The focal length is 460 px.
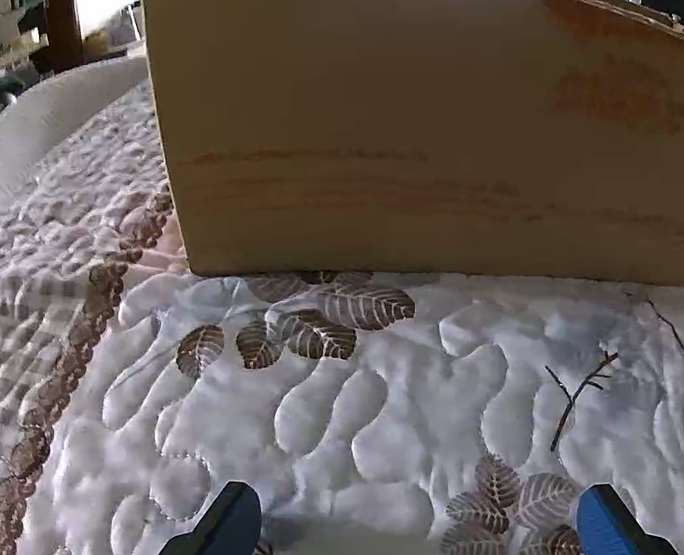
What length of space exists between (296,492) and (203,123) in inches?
4.74

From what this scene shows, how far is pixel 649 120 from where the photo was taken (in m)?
0.135

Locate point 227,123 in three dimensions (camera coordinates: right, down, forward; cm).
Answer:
(-3.9, -5.2, 14.7)

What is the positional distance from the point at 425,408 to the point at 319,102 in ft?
0.343

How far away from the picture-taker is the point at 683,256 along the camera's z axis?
0.177 m

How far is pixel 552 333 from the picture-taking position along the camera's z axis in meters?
0.166

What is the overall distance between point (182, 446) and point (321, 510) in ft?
0.161

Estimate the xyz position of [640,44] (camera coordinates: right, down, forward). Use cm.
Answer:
(9.2, -8.4, 11.7)

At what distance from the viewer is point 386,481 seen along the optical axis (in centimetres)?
12.2

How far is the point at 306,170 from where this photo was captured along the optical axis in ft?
0.522

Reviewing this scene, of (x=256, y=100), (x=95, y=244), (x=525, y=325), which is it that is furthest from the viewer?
(x=95, y=244)

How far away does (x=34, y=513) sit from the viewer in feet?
0.368

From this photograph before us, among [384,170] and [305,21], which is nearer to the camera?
[305,21]

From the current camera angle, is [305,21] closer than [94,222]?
Yes

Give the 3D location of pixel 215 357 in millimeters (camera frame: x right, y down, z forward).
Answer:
(-45, 27, 159)

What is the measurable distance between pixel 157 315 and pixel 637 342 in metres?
0.197

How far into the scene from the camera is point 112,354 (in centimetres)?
16.2

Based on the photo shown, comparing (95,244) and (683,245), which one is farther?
(95,244)

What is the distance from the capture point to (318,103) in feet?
0.468

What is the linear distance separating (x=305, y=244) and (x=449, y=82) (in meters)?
0.081

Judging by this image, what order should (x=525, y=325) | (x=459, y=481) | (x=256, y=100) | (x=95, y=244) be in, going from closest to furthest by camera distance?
(x=459, y=481) → (x=256, y=100) → (x=525, y=325) → (x=95, y=244)

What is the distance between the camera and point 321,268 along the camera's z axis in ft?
0.619
